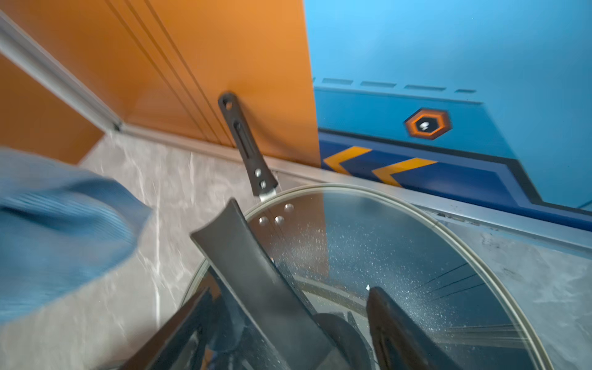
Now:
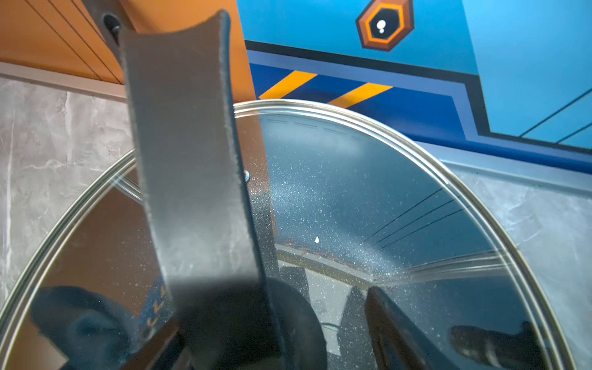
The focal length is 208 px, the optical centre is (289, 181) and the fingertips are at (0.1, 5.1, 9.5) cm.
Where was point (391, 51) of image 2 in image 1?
[435, 140]
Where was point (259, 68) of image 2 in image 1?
[325, 144]
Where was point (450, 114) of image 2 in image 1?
[497, 185]
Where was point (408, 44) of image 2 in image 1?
[448, 137]
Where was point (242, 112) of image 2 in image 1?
[309, 190]
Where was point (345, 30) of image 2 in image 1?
[395, 126]
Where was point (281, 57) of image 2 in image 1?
[344, 137]
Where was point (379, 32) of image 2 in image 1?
[423, 128]
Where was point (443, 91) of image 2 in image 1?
[487, 168]
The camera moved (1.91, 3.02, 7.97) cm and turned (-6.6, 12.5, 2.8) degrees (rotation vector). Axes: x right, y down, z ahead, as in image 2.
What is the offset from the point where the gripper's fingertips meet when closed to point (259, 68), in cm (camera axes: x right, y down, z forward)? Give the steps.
Same point in image 1: (325, 144)
Lens distortion: small, but non-square pixels can throw off triangulation
Depth ≈ 24.8 cm
Right of the camera ≈ -3.6 cm
Down from the camera ≈ -12.5 cm
From the fingertips = (right, down, depth) − fingertips = (-3.6, -12.5, 24.8) − (0.1, 5.1, 9.5) = (-3.7, -17.6, 15.3) cm
Between the fingers? no
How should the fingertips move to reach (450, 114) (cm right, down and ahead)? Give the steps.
Same point in image 1: (497, 185)
Lens distortion: small, but non-square pixels can throw off triangulation
Depth ≈ 23.6 cm
Right of the camera ≈ 18.3 cm
Down from the camera ≈ -7.1 cm
From the fingertips = (right, down, depth) − fingertips = (18.3, -7.1, 23.6) − (0.1, 5.1, 9.5) = (18.2, -12.2, 14.1) cm
Between the fingers? no
